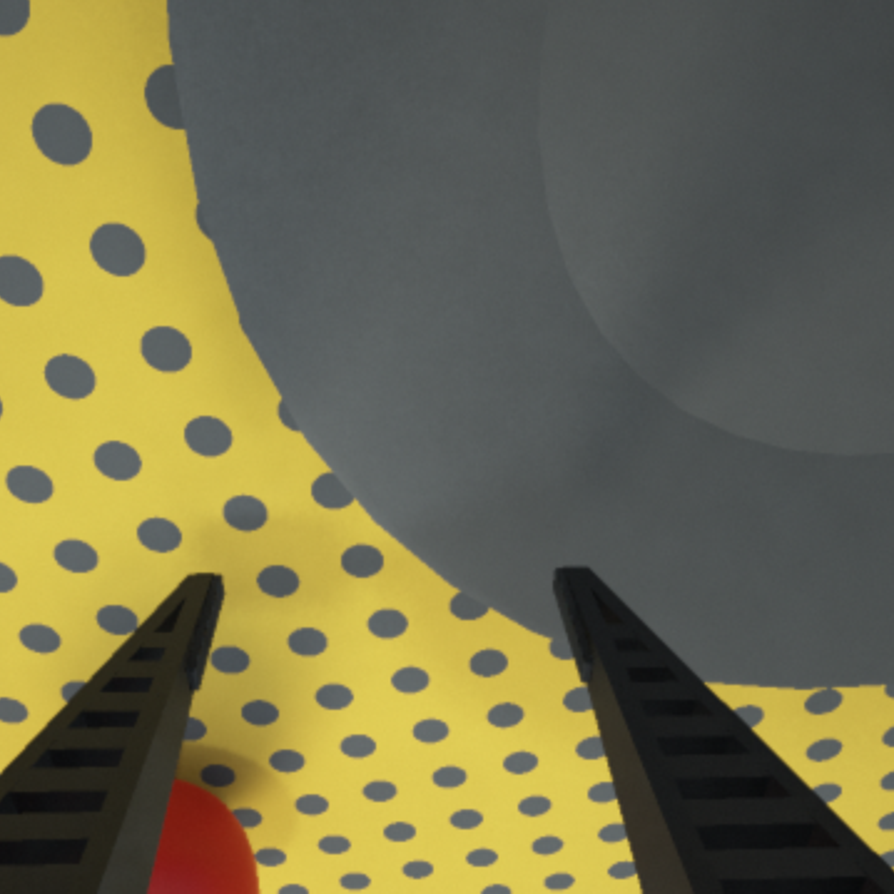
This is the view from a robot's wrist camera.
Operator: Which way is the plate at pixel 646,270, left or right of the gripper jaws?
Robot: Right
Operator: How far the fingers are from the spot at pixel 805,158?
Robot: 10 centimeters
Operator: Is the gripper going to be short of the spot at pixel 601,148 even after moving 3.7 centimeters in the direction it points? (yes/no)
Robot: No
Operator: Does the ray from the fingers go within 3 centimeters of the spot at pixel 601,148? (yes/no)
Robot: No
